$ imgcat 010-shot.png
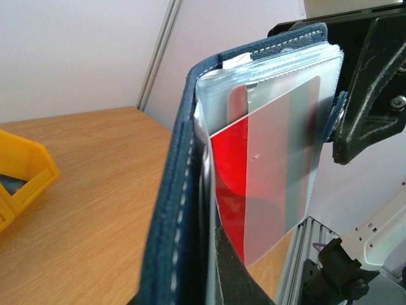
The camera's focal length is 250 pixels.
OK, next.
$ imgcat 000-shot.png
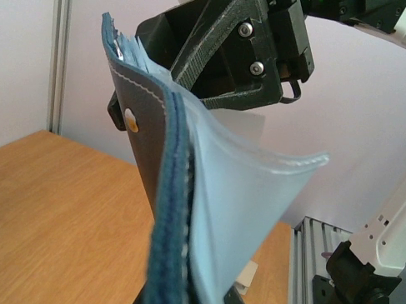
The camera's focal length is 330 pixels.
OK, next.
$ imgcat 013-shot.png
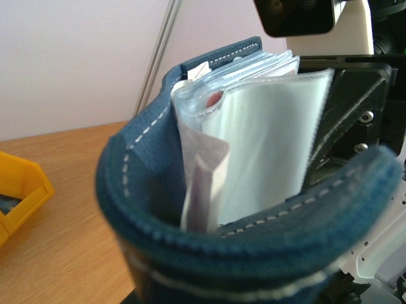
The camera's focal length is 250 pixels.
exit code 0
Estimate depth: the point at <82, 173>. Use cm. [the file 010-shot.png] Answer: Approximately 54.6 cm.
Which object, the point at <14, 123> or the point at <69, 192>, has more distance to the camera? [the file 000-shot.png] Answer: The point at <14, 123> sits farther back.
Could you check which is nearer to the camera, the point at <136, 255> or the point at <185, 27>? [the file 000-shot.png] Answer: The point at <185, 27> is the nearer one.
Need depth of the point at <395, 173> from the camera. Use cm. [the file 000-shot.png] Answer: Somewhere near 73.5 cm.
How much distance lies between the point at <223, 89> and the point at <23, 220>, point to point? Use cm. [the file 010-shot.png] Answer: It's about 45.5 cm.
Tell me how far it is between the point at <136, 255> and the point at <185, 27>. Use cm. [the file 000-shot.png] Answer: roughly 45.7 cm
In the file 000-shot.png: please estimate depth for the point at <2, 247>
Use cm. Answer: The depth is 49.8 cm.
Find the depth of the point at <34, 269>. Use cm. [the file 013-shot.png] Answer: Looks like 38.1 cm.
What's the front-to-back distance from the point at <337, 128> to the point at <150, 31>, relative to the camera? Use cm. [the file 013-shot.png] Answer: It's 69.1 cm farther away.
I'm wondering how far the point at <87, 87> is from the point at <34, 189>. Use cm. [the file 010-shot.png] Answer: ~39.9 cm
